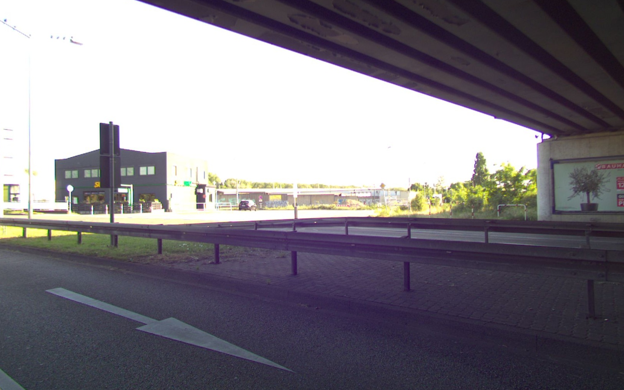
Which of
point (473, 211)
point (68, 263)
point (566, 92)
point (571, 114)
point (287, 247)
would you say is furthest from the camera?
point (473, 211)

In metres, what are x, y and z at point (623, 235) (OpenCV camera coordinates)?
(6.58, 0.83, 8.59)

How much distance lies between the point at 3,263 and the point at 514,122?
66.9ft

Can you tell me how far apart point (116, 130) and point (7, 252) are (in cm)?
493

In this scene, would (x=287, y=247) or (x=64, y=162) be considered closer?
(x=287, y=247)

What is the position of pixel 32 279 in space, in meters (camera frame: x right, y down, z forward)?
(-5.36, 1.57, 7.05)

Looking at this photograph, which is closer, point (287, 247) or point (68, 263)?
point (287, 247)

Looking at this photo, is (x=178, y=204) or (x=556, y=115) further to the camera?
(x=178, y=204)

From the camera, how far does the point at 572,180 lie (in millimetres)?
21392

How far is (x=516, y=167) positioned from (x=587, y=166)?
3331 centimetres

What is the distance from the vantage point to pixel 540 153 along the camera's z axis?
73.7ft

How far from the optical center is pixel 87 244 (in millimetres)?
11477

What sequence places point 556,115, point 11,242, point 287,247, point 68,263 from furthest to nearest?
point 556,115 > point 11,242 > point 68,263 > point 287,247

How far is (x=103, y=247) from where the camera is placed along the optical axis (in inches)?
420

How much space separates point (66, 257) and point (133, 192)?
41.7 meters

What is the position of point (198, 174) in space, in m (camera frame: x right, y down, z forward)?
(-16.36, -2.79, 54.45)

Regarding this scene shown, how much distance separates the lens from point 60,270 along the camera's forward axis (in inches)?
313

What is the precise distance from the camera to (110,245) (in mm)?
10587

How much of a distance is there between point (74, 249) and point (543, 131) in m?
23.0

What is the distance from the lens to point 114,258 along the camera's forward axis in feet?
27.4

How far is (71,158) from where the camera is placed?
50165 millimetres

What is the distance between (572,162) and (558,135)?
6.02ft

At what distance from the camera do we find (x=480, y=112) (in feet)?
54.3
